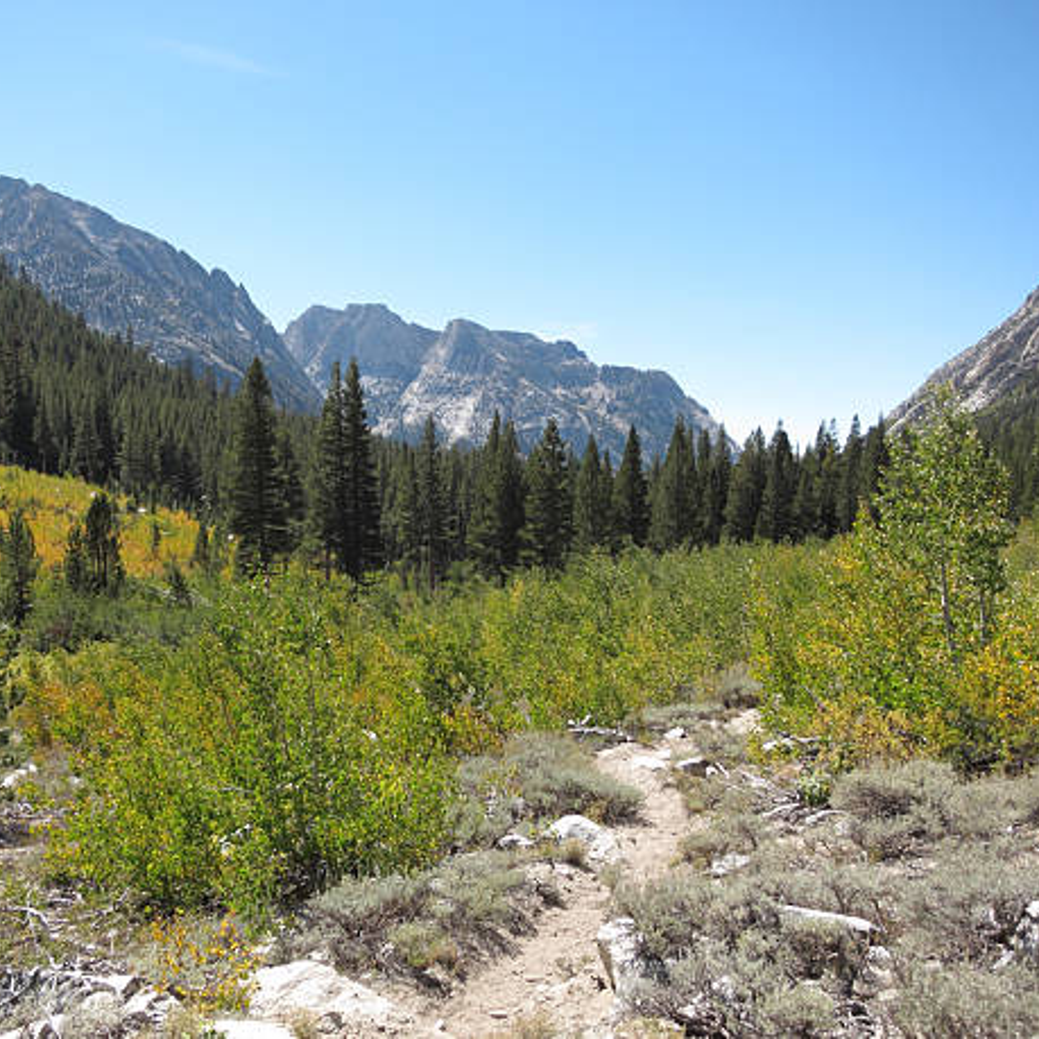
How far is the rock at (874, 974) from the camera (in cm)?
451.6
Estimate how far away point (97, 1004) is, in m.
4.78
